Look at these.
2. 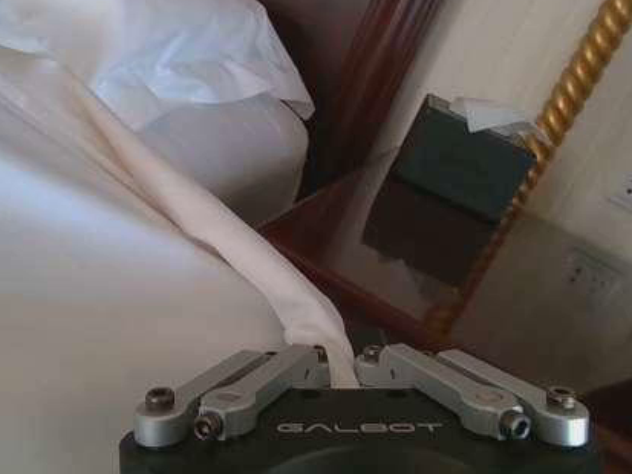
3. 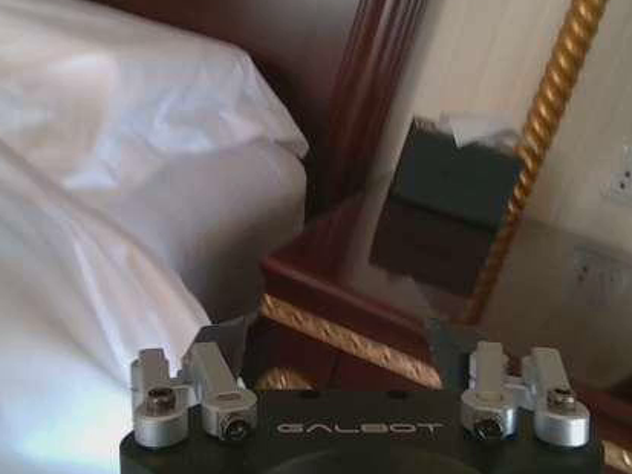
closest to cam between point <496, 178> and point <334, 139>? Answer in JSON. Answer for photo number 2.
{"value": "point <496, 178>"}
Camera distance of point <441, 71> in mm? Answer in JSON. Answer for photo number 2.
{"value_mm": 876}
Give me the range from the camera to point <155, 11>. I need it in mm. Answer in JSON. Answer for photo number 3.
{"value_mm": 968}
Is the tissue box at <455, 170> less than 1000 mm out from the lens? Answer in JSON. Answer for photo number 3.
{"value": true}
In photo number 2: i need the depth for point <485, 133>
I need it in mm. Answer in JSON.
{"value_mm": 677}
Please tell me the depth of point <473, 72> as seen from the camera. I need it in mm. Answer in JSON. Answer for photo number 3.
{"value_mm": 942}
